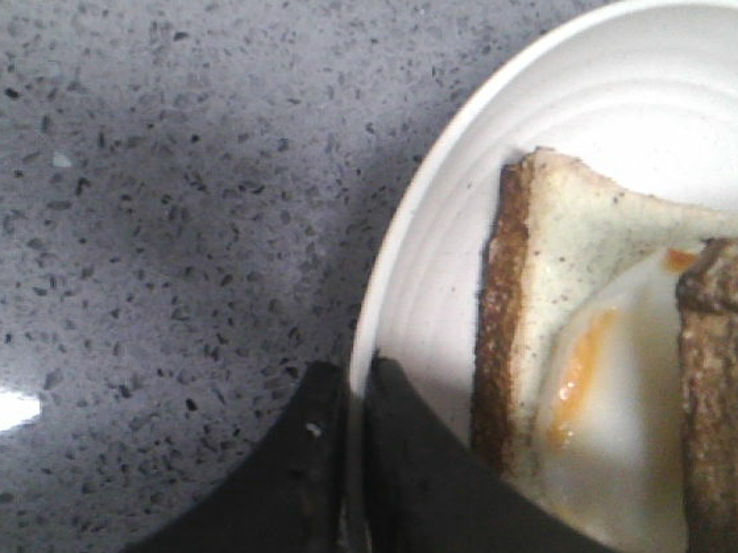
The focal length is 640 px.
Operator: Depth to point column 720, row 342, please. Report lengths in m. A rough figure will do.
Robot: Around 0.12 m.
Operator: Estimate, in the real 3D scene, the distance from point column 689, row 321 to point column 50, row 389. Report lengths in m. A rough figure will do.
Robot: Around 0.12 m.
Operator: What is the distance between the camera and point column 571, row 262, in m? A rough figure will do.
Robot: Around 0.14 m.
